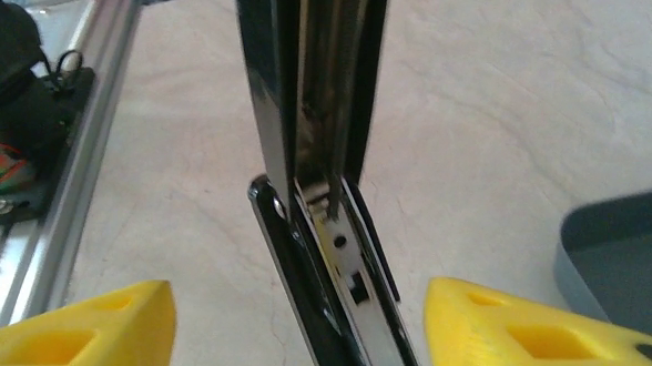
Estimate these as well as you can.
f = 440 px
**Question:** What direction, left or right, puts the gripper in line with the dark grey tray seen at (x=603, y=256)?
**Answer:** right

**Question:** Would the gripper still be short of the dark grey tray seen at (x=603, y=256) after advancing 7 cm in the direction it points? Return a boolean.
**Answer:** true

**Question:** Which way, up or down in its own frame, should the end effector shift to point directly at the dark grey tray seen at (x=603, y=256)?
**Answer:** down

